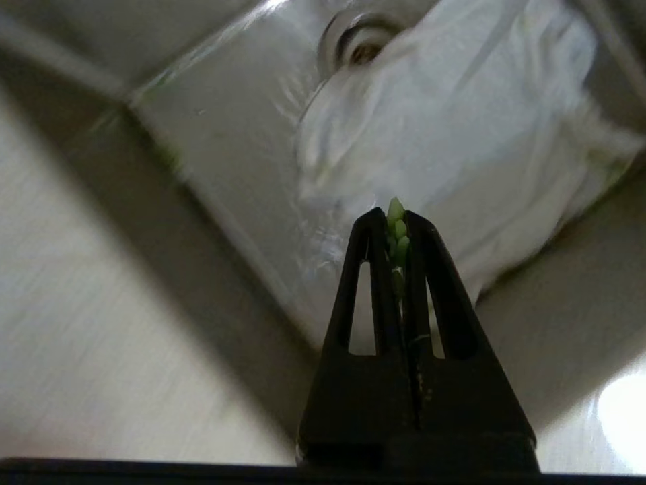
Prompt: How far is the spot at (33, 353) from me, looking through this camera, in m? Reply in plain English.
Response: The depth of the spot at (33, 353) is 0.265 m.

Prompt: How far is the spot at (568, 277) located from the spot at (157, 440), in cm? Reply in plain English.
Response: The 3D distance between the spot at (568, 277) and the spot at (157, 440) comes to 37.9 cm.

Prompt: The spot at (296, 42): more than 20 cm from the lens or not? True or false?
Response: True

